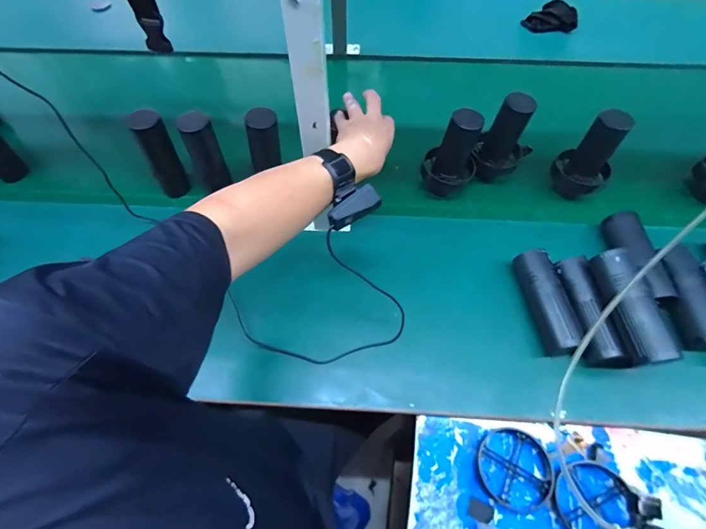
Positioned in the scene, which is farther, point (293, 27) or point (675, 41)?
point (675, 41)

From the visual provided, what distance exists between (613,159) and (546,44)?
426mm

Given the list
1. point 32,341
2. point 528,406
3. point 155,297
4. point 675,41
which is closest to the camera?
point 32,341

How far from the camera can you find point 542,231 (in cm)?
71.8

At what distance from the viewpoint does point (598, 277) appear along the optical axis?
1.884 ft

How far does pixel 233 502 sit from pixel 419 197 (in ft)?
2.054

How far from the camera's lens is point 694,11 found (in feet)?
3.732

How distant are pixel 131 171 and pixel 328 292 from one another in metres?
0.939

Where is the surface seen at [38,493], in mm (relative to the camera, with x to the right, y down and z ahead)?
(-143, 104, 168)

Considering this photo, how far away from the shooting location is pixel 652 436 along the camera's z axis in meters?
0.555

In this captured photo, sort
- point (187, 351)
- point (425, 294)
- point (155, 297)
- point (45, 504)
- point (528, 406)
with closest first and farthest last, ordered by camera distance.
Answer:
1. point (45, 504)
2. point (155, 297)
3. point (187, 351)
4. point (528, 406)
5. point (425, 294)

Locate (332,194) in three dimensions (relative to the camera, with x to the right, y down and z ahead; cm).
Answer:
(-2.6, -8.9, 47.7)

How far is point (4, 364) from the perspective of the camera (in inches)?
6.91

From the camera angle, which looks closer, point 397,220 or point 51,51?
point 397,220

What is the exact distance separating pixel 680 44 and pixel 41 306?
56.55 inches

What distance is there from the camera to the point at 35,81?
1050 millimetres

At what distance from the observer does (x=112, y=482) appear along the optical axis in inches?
7.84

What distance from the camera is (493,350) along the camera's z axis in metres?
0.613

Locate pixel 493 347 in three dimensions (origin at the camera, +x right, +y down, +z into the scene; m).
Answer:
(0.227, 0.134, 0.614)

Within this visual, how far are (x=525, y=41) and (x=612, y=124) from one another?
0.543 m

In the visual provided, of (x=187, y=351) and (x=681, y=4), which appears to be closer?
(x=187, y=351)

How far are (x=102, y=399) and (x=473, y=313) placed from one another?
1.826 ft

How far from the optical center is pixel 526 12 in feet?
3.510
